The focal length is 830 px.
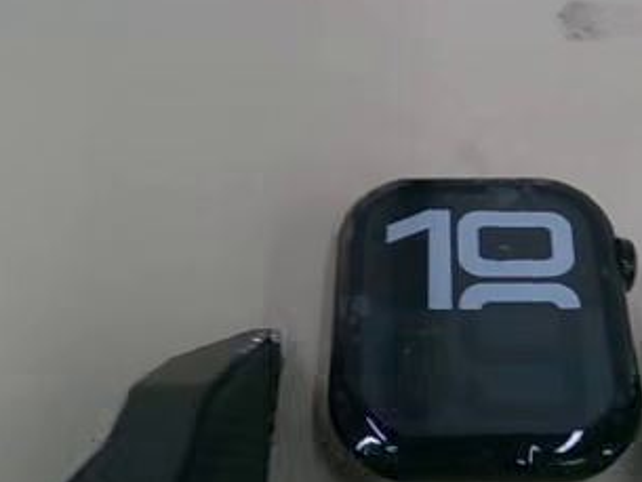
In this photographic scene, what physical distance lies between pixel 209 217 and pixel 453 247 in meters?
0.035

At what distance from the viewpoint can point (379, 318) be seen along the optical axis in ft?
0.315

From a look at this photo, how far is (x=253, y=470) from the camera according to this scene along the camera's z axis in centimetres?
9.1

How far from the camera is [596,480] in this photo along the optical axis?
0.095 m

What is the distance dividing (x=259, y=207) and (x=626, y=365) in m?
0.053

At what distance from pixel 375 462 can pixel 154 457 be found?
2.8cm

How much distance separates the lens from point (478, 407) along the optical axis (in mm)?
89

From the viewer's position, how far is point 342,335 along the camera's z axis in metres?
0.097

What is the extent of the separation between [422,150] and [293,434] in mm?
45

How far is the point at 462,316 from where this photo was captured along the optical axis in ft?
0.312

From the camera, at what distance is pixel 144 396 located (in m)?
0.080

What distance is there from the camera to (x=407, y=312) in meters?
0.096

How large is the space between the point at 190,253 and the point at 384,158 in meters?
0.030

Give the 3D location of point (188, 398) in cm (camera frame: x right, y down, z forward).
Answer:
(-1.2, 1.5, 7.9)

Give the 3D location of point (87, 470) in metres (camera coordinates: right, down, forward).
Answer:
(-0.019, 0.019, 0.069)

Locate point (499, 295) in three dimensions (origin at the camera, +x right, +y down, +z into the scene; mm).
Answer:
(21, 6, 96)

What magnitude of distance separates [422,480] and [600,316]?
0.092ft

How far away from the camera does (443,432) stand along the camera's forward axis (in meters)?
0.088
